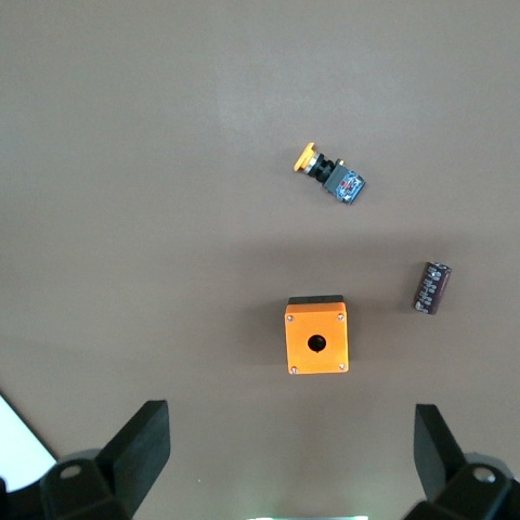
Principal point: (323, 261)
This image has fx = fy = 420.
Where would the orange-capped black button be in the camera's coordinate system (x right, y down, z forward)? Give x, y, z in centimeters.

[0.7, -10.1, 48.5]

Assuming camera axes x right, y down, z forward, what's the position vector of the small dark cylinder with respect to the gripper fingertips, in centimeters?

[14.5, -2.8, 35.5]

